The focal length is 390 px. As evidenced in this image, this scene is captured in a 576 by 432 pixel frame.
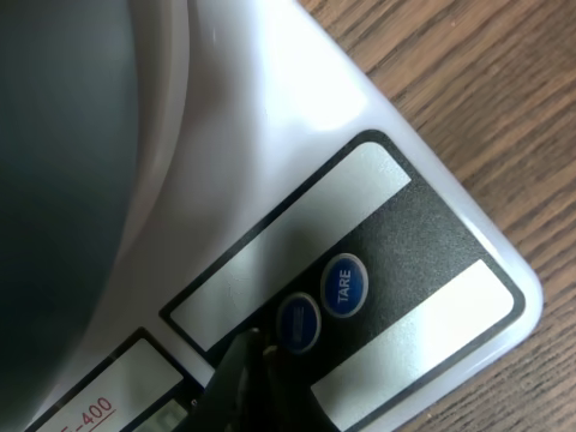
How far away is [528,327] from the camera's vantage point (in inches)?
3.65

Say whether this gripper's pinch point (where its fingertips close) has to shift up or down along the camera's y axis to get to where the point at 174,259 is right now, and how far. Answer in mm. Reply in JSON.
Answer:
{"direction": "up", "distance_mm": 23}

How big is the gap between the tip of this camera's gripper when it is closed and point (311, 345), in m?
0.013

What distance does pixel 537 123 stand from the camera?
10.2 centimetres

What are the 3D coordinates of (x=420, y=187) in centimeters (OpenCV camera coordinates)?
(2.9, -0.6, 8.7)

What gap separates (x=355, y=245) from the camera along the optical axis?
9.0cm

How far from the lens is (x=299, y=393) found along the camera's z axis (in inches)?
2.56

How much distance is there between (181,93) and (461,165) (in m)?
0.073

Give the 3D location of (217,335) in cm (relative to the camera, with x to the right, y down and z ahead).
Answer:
(-1.8, 3.0, 9.6)

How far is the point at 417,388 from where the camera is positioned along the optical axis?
97 millimetres

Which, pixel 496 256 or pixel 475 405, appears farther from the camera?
pixel 475 405

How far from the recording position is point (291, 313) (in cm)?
9.4

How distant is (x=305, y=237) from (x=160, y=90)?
4.7cm

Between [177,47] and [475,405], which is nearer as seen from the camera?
[177,47]

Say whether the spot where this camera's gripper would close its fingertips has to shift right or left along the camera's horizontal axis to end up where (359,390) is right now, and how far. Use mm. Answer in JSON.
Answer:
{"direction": "right", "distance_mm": 24}

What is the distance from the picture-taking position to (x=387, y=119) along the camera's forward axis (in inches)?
3.37

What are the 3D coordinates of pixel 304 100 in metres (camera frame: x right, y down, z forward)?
(0.003, -0.026, 0.086)

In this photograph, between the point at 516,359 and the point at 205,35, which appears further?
the point at 516,359

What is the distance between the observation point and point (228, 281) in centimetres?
9.3

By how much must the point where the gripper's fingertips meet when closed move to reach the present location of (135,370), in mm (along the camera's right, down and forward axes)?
(-33, 6, 4)

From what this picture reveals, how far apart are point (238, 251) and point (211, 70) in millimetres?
42

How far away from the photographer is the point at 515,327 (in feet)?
0.304

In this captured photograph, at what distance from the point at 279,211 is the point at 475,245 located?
4.4cm
